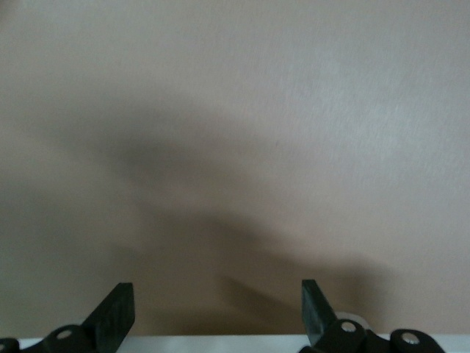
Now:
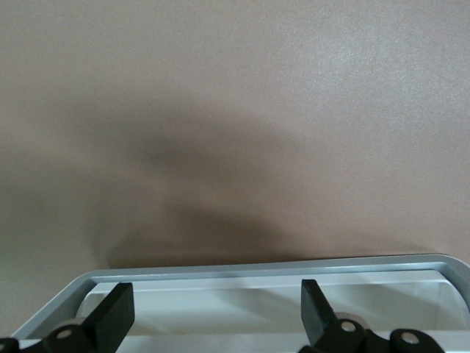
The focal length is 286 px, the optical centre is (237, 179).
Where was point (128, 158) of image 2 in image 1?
[142, 289]
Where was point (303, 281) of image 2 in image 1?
on the gripper
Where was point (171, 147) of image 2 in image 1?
[184, 285]
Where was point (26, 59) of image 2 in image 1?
[56, 198]
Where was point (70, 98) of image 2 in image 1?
[93, 235]
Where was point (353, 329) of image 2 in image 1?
on the gripper
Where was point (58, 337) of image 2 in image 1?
on the gripper
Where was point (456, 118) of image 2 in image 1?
[433, 287]
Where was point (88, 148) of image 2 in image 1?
[105, 277]
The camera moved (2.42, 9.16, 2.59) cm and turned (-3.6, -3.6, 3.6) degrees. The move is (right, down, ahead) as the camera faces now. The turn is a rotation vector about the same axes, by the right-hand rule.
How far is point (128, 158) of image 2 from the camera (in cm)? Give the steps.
In image 1: (142, 289)
Lens distortion: small
Without the rotation = (142, 289) rotated by (3.6, 3.6, -3.6) degrees = (170, 272)
Disparity in y = 272 - 158 = 114 px
Pixels from centre = 272 - 179 = 93 px
Depth = (focal length * move down - pixels from centre * move ahead) / disparity = (286 * 9.16 - 93 * 2.59) / 114 = (2619.76 - 240.87) / 114 = 2378.89 / 114 = 20.9 cm
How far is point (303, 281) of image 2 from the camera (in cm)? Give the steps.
In image 1: it moves with the camera, so can't triangulate
Depth: about 14.6 cm
